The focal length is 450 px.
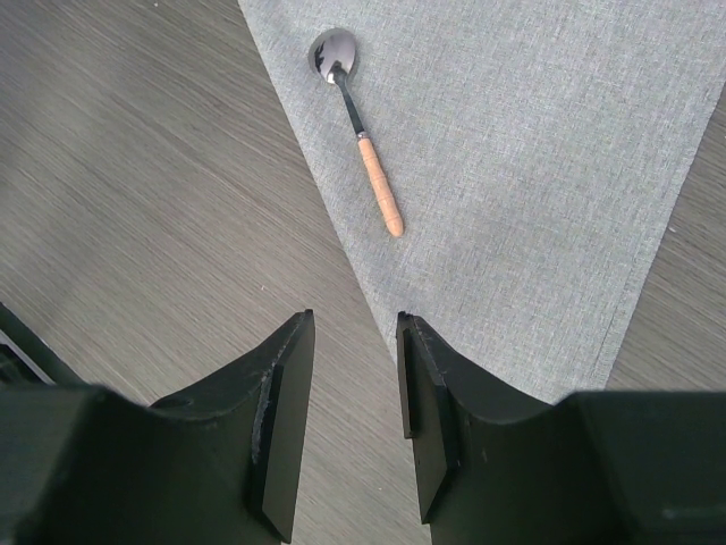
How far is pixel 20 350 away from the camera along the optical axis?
0.421 meters

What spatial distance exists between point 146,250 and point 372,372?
0.222 metres

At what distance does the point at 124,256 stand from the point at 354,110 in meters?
0.238

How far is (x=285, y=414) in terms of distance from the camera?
9.7 cm

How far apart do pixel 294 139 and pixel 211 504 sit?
0.319 m

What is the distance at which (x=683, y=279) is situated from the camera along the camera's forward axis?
277 mm

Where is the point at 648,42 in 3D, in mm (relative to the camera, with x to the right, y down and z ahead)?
(182, -147, 282)

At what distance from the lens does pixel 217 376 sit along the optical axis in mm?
91

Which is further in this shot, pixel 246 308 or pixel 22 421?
pixel 246 308

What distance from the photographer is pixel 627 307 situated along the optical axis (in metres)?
0.283

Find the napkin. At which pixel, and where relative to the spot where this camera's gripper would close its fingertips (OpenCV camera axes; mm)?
(511, 170), offset (103, -87, 153)

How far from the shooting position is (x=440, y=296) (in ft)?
1.037

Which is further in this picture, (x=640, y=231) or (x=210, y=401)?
(x=640, y=231)

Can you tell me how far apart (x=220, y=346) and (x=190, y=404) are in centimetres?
30.8

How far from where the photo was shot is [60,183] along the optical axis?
1.338 feet

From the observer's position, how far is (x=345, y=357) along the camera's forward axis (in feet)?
1.100

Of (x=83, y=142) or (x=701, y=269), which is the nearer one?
(x=701, y=269)

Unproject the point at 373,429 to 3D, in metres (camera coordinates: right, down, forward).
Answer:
(0.007, 0.117, 0.329)
